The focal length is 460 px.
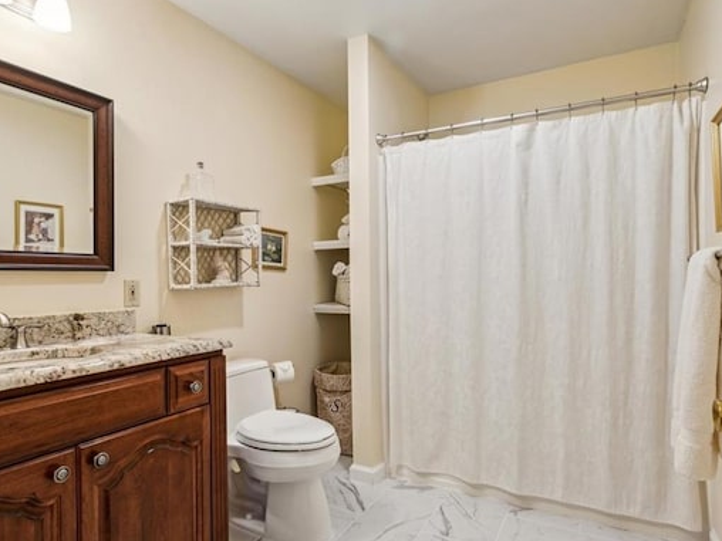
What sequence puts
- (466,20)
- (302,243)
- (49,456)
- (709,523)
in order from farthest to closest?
(302,243)
(466,20)
(709,523)
(49,456)

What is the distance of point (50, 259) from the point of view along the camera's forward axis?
1.58 meters

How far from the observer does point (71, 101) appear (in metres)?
1.66

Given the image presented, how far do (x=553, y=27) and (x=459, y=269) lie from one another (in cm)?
133

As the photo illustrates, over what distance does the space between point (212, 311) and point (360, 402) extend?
913 millimetres

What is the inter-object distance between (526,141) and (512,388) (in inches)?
46.0

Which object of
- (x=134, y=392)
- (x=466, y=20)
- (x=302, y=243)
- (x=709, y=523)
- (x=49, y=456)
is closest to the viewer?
(x=49, y=456)

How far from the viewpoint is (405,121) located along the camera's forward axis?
2.86 metres

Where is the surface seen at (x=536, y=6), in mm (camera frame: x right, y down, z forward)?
(828, -1245, 2177)

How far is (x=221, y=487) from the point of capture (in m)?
1.54

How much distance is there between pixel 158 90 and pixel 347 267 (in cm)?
140

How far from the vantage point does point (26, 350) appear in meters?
1.32

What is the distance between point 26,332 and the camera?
58.6 inches

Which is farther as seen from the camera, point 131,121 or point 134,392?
point 131,121

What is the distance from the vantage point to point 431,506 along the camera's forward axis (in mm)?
2157

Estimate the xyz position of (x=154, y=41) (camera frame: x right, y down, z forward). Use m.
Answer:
(-0.89, -0.99, 1.99)

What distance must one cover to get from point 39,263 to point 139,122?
0.71m

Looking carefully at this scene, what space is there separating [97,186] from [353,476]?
184 cm

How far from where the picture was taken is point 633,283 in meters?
1.94

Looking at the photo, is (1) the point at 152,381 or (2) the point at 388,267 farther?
(2) the point at 388,267

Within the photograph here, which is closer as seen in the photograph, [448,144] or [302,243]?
[448,144]

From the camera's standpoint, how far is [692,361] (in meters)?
1.39

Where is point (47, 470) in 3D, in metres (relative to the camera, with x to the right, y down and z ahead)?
(-0.75, 0.48, 1.09)
